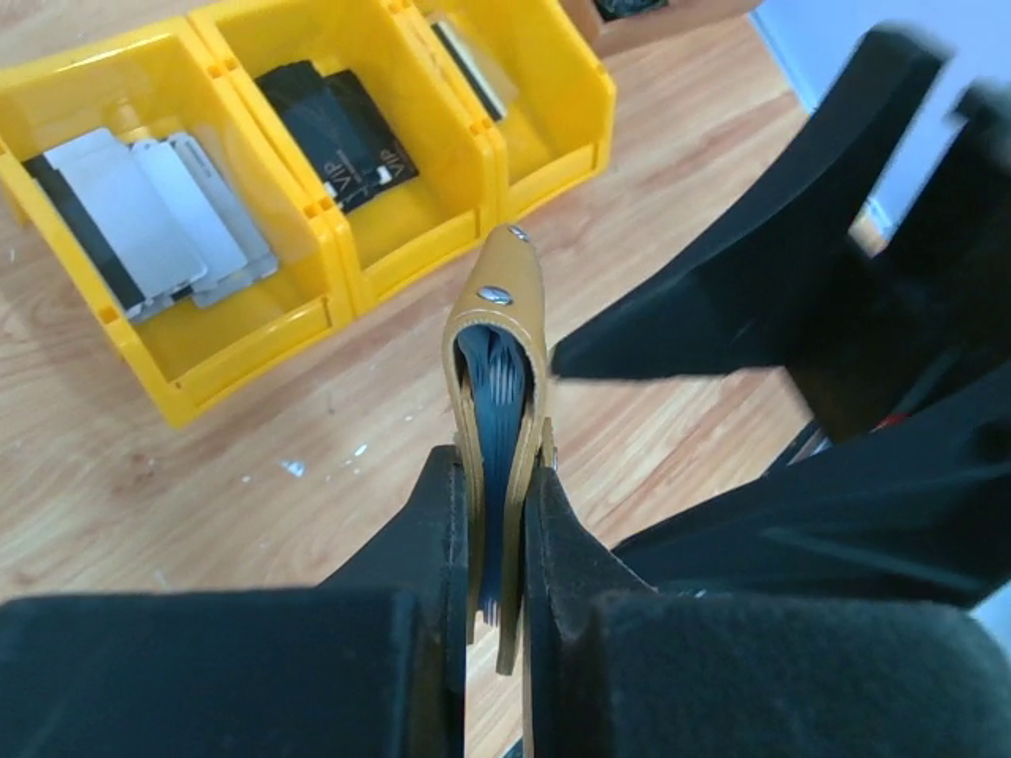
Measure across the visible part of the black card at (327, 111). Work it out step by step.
Physical size: about 10.0 cm
Edge pixels: (295, 63), (382, 193)
Size in the image = sqrt((382 - 295)^2 + (193 - 63)^2) = 156 px
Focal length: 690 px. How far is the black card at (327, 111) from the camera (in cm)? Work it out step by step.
Distance from the camera = focal length * physical size / size in the image = 690 * 10.0 / 156 = 44.2 cm
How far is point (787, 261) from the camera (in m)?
0.18
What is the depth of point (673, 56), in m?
0.63
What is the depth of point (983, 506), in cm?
14.0
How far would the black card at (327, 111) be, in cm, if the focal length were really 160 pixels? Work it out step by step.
Distance from the camera = focal length * physical size / size in the image = 160 * 10.0 / 156 = 10.3 cm
